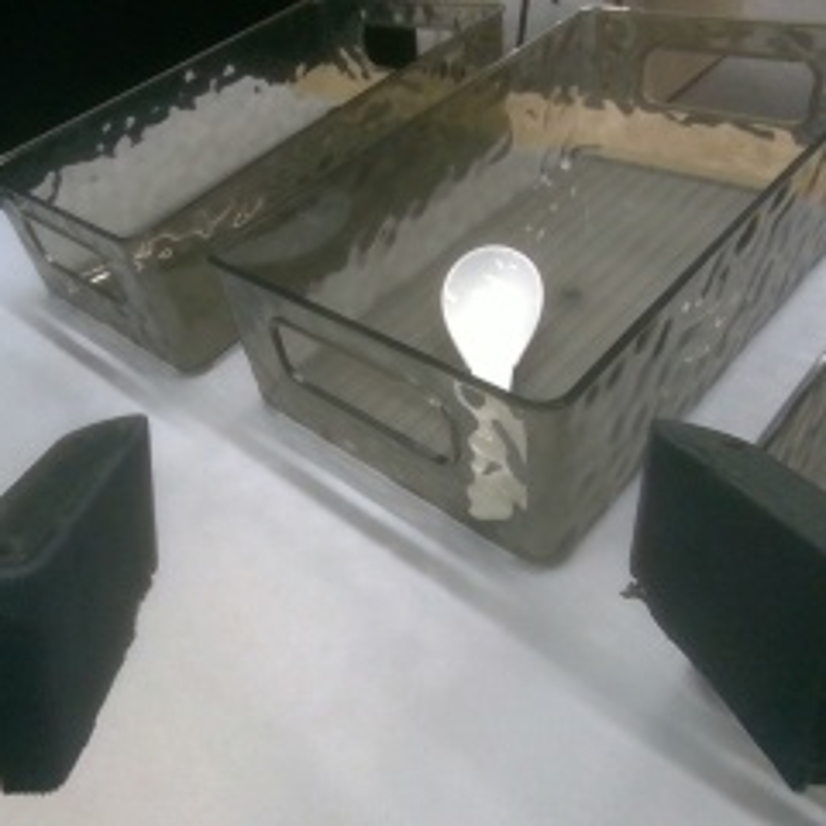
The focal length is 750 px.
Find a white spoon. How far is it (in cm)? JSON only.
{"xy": [490, 301], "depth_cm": 31.8}
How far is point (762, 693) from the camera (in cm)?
7.3
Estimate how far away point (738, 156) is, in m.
0.371
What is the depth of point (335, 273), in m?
0.334
